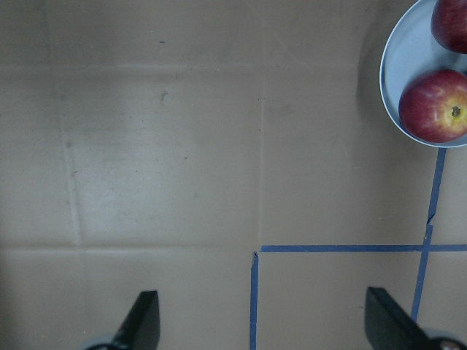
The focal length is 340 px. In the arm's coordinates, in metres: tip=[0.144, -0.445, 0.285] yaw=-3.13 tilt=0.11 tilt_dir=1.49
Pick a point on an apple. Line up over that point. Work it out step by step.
Apple: pixel (433, 98)
Spot straight below the gripper: (247, 175)
Error right in the picture ≈ 0.192 m
Error up in the picture ≈ 0.093 m
Picture right, in the arm's axes = (cos(yaw), sin(yaw)) = (cos(-3.13), sin(-3.13)) = (-1.000, -0.012)
Picture up, in the arm's axes = (-sin(yaw), cos(yaw)) = (0.012, -1.000)
Move = error right * picture right + error up * picture up = 0.192 * (-1.000, -0.012) + 0.093 * (0.012, -1.000) = (-0.191, -0.095) m
Target = tip + move = (0.144, -0.445) + (-0.191, -0.095) = (-0.047, -0.540) m
Length of the move = sqrt((-0.191)^2 + (-0.095)^2) = 0.213 m
Lined up before the move (within 0.02 m)? 0.213 >= 0.02, so no
